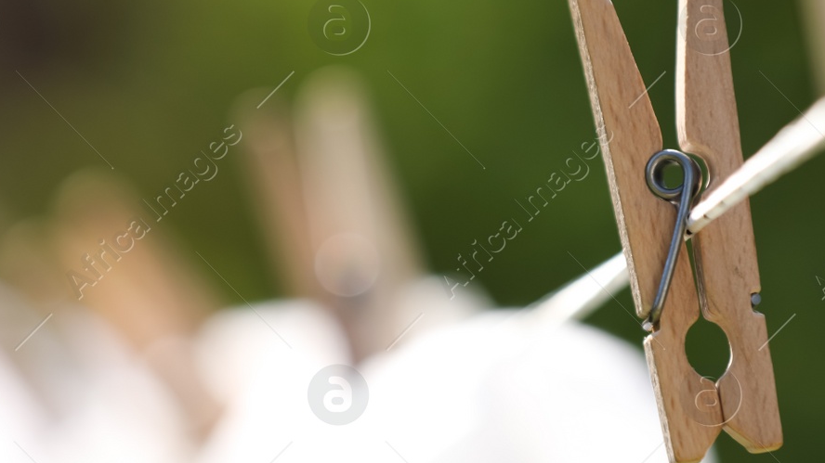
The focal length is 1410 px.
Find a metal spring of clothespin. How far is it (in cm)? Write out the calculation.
Location: (680, 217)
Endpoints: (658, 328), (677, 148)
Apparent size = √((677 − 658)² + (328 − 148)²) = 181 px
Real size ≈ 2.5 cm
Distance from the camera = focal length × real size ÷ apparent size = 1410 × 2.5 ÷ 181 = 19.5 cm
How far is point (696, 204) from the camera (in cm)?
19.6
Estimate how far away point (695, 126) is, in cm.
19.9
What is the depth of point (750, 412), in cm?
20.2
